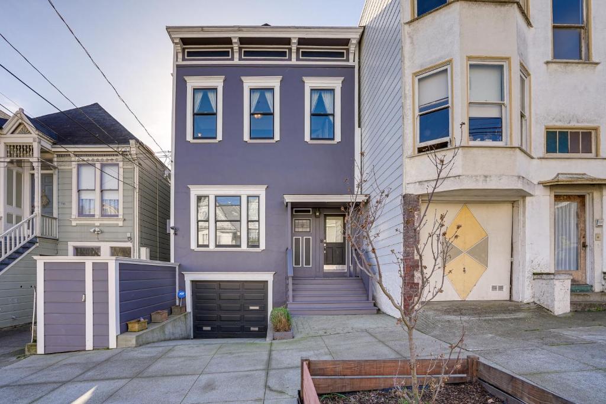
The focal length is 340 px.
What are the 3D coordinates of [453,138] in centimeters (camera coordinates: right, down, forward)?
(312, -132, 710)

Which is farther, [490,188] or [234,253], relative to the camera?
[234,253]

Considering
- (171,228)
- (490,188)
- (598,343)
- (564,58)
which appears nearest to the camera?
(598,343)

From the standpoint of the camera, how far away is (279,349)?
238 inches

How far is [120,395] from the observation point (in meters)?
4.40

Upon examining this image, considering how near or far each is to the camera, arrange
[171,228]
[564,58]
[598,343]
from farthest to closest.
[171,228], [564,58], [598,343]

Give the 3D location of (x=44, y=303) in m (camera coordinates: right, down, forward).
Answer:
(-5.14, 2.01, 6.78)

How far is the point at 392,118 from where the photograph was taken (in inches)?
333

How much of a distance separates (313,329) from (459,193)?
4.31m

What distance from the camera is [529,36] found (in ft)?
26.9

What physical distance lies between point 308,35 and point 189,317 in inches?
370

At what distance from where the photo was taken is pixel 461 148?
698 cm

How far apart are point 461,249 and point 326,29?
25.1ft

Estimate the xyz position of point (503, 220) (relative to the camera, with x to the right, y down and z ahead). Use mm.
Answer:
(4769, 435, 8102)

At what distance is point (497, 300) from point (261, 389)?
628 cm

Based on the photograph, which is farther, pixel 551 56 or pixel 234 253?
pixel 234 253

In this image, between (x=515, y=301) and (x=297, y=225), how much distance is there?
6223 millimetres

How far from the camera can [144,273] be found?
26.7 feet

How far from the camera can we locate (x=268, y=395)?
4164mm

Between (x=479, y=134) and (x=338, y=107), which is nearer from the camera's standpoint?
(x=479, y=134)

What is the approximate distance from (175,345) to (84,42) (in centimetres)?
764

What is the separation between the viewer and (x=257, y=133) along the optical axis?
435 inches

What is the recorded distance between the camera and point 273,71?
436 inches
